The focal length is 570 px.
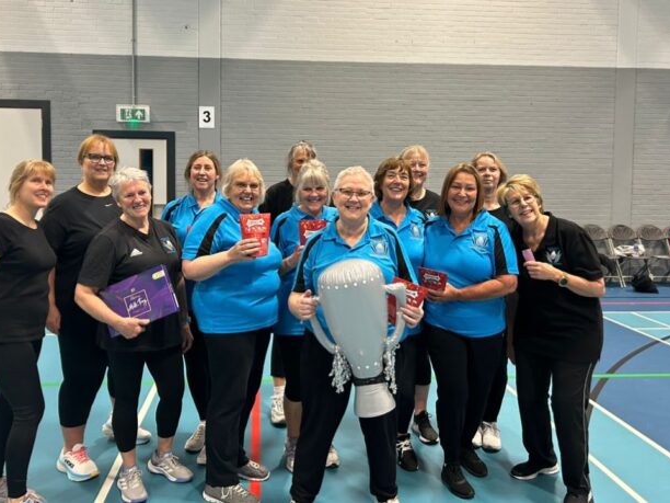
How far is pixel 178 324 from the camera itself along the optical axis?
3.10m

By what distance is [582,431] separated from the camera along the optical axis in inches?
123

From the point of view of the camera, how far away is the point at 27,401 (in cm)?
278

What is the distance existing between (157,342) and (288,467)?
4.09ft

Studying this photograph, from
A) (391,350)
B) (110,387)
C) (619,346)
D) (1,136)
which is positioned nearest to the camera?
(391,350)

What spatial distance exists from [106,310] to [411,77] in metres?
8.60

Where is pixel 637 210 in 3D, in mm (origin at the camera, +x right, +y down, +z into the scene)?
(5695, -764, 10891)

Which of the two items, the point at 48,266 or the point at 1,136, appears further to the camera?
the point at 1,136

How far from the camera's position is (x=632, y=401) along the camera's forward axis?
4887 millimetres

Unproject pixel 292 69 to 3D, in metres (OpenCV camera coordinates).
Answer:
(-0.75, -3.23, 10.07)

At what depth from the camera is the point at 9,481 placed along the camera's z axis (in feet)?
9.47

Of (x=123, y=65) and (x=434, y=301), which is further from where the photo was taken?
(x=123, y=65)

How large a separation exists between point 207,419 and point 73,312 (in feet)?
3.29

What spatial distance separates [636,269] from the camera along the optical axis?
1083cm

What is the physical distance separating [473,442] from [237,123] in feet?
25.0

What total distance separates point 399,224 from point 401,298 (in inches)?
37.8

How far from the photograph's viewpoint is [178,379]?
3.21 meters

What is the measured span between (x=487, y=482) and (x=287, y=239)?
194 cm

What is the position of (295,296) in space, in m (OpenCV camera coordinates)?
(-0.19, 0.21, 2.71)

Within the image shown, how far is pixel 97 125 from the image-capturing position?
976cm

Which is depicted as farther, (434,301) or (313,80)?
(313,80)

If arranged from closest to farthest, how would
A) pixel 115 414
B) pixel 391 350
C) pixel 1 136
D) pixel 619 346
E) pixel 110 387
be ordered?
pixel 391 350 → pixel 115 414 → pixel 110 387 → pixel 619 346 → pixel 1 136

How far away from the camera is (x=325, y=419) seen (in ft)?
9.07
